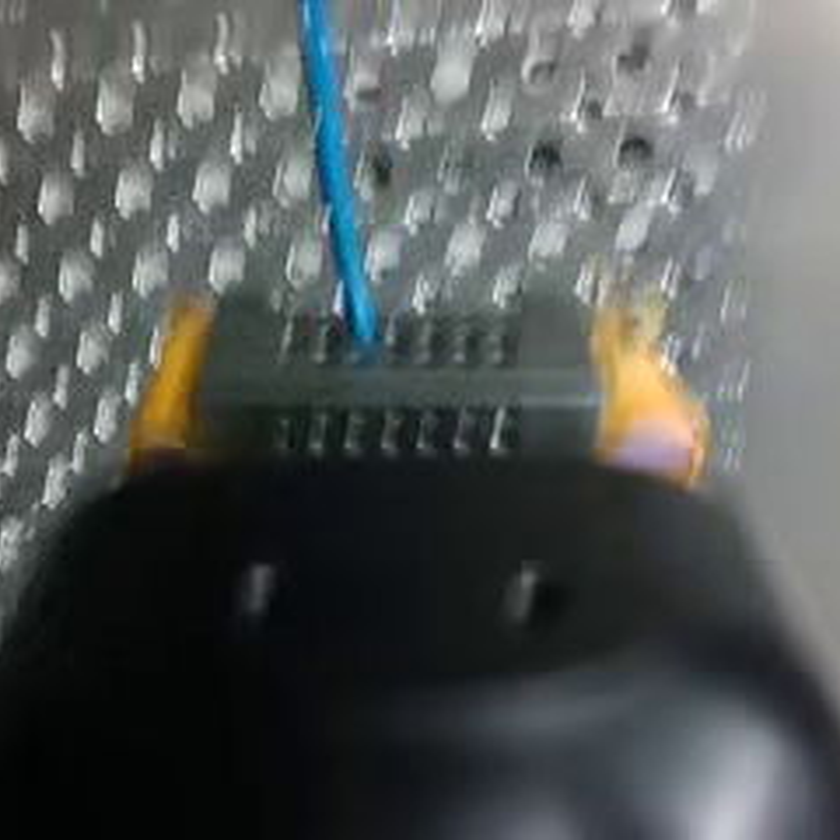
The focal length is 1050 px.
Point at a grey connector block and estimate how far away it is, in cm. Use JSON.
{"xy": [474, 386], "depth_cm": 12.0}
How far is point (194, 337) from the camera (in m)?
0.133
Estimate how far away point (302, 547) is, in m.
0.082
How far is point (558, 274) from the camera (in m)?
0.254
